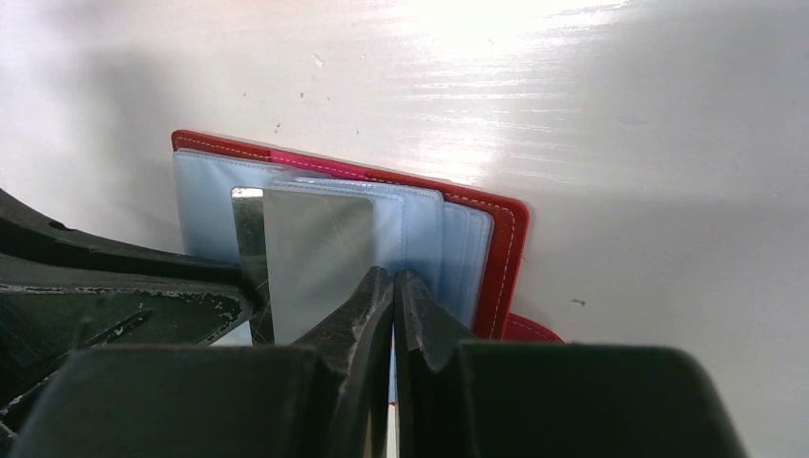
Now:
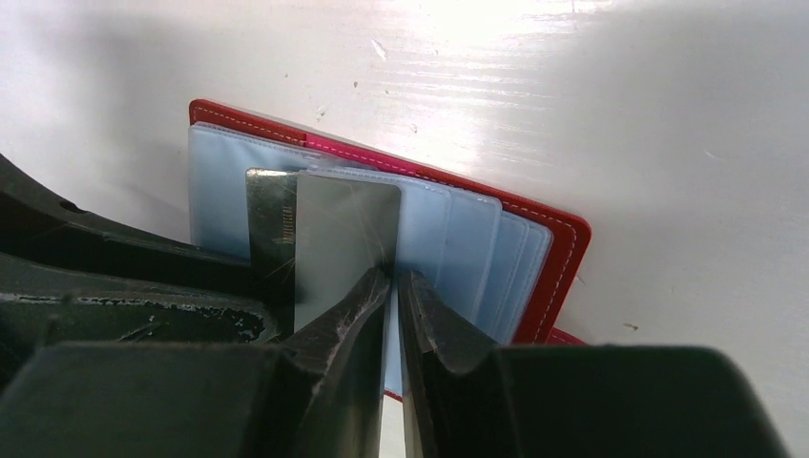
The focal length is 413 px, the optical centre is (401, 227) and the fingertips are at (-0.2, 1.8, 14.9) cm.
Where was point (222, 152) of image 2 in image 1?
[202, 173]
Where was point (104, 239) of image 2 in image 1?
[90, 251]
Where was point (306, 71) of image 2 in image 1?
[260, 88]
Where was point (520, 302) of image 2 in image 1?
[471, 290]
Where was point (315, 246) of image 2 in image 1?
[297, 256]
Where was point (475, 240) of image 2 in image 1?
[426, 234]
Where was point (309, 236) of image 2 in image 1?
[291, 248]
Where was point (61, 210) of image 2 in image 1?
[50, 228]
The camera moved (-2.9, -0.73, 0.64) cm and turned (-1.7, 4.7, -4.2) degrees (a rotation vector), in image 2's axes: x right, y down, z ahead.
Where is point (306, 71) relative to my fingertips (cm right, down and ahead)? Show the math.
In image 1: (260, 88)
Lens distortion: small
With the camera's turn undone = (260, 88) rotated by (1.7, -4.7, 4.2) degrees = (231, 58)
Parallax in x = 231 − 306 = -75 px
Pixels from centre = 231 − 401 = -170 px
Depth = (focal length × move right − pixels from centre × move ahead) ÷ parallax = (413 × (-2.9) − (-170) × 0.64) ÷ (-75) = (-1197.7 − (-108.8)) ÷ (-75) = -1088.9 ÷ (-75) = 14.5 cm
Right of the camera = (x − centre x) × depth ÷ focal length = (306 − 401) × 14.5 ÷ 413 = -3.3 cm
Down from the camera = (y − centre y) × depth ÷ focal length = (71 − 227) × 14.5 ÷ 413 = -5.5 cm
From the fingertips = (right, down, depth) − fingertips = (-3.3, -5.5, 14.5) − (-0.2, 1.8, 14.9) = (-3.1, -7.3, -0.4) cm
Is that point where the fingertips would close? no
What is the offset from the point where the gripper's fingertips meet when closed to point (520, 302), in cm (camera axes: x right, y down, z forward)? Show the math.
In image 1: (471, 290)
Lens distortion: small
With the camera's turn undone = (471, 290) rotated by (1.7, -4.7, 4.2) degrees = (432, 281)
Parallax in x = 432 − 520 = -88 px
Pixels from centre = 432 − 401 = 31 px
Depth = (focal length × move right − pixels from centre × move ahead) ÷ parallax = (413 × (-2.9) − 31 × 0.64) ÷ (-88) = (-1197.7 − 19.84) ÷ (-88) = -1217.54 ÷ (-88) = 13.8 cm
Right of the camera = (x − centre x) × depth ÷ focal length = (520 − 401) × 13.8 ÷ 413 = 4.0 cm
Down from the camera = (y − centre y) × depth ÷ focal length = (302 − 227) × 13.8 ÷ 413 = 2.5 cm
From the fingertips = (right, down, depth) − fingertips = (4.0, 2.5, 13.8) − (-0.2, 1.8, 14.9) = (4.2, 0.7, -1.1) cm
Is that point where the fingertips would close? maybe
